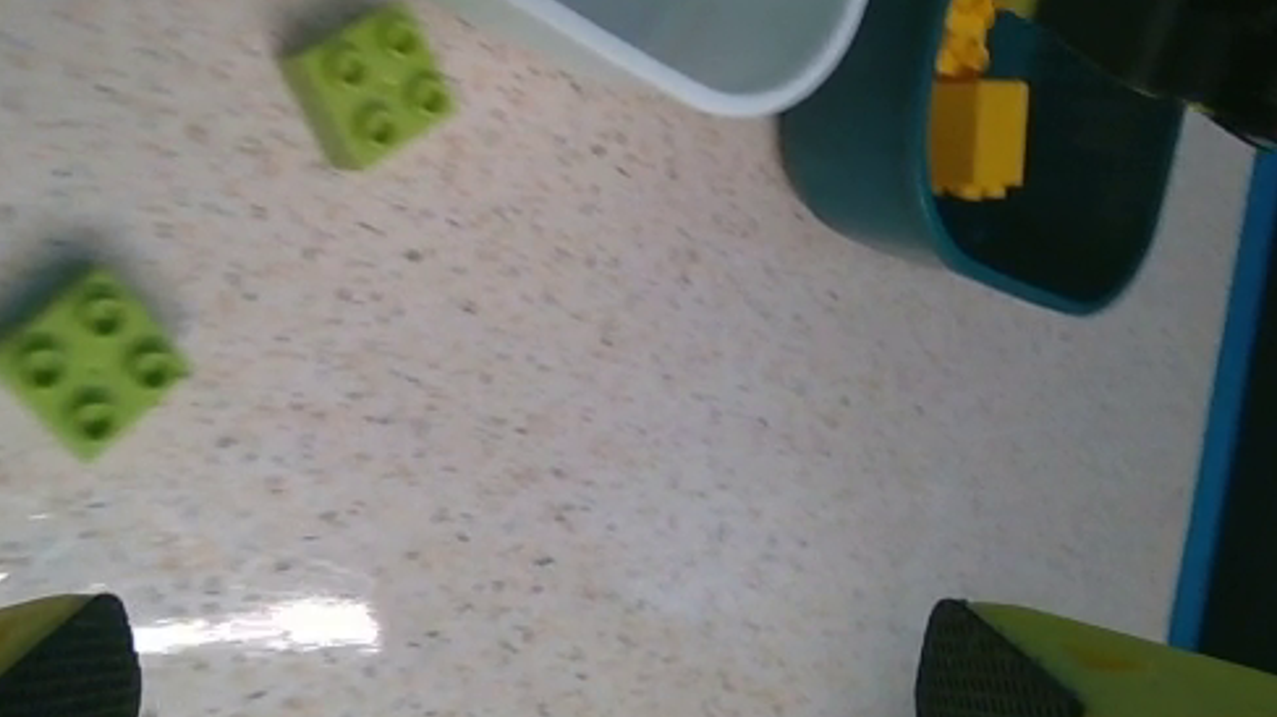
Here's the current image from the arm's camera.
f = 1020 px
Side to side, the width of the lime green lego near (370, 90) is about 3 centimetres.
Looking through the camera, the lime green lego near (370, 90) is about 25 centimetres away.
